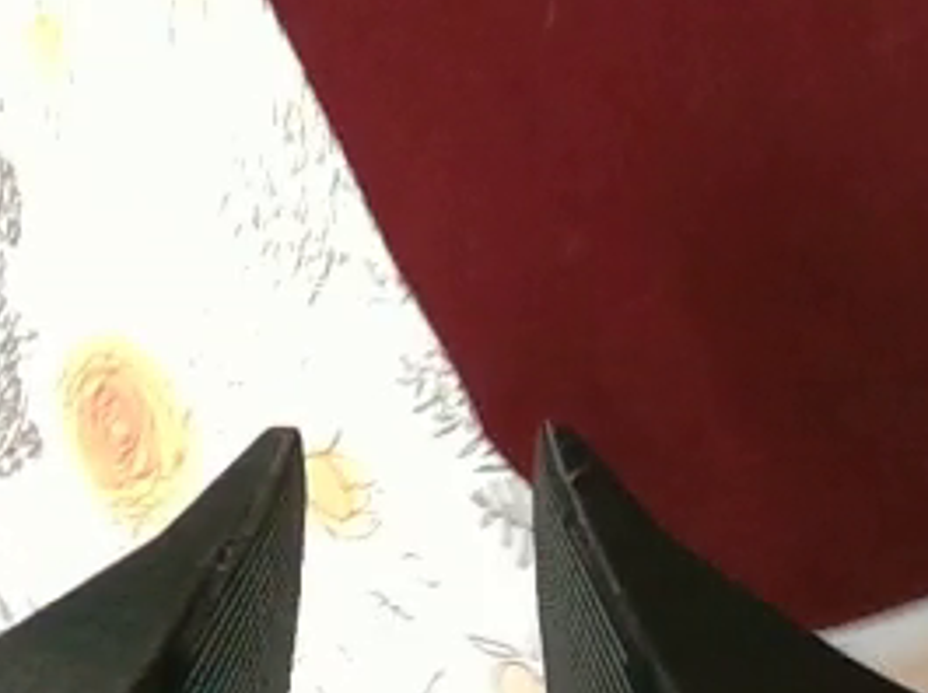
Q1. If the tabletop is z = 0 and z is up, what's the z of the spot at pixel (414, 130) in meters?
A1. 0.000 metres

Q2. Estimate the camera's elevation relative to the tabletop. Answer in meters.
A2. 0.181 metres

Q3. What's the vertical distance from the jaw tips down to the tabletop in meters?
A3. 0.066 metres

